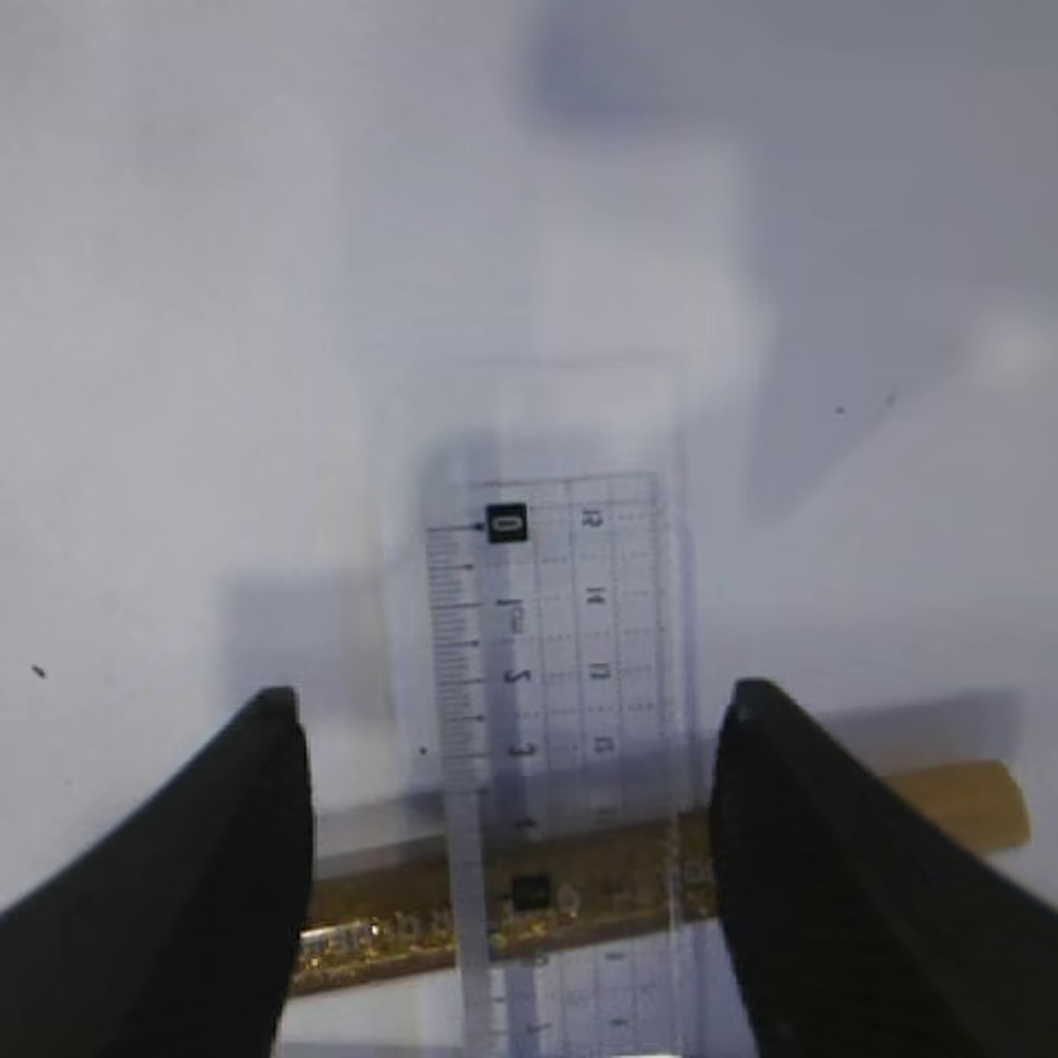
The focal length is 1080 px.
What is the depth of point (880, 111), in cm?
14.3
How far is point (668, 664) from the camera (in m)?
0.155
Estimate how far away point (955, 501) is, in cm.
15.3
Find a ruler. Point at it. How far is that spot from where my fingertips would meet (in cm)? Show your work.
Where the fingertips would meet: at (509, 713), depth ≈ 12.1 cm
Ruler: at (563, 737), depth ≈ 15.6 cm
Ahead = object depth - fingertip depth = 15.6 - 12.1 = 3.5 cm
Right of the fingertips ≈ 0.7 cm
Down from the fingertips ≈ 1.1 cm
Distance = √(ahead² + right² + down²) = √(3.5² + 0.7² + 1.1²) = 3.7 cm
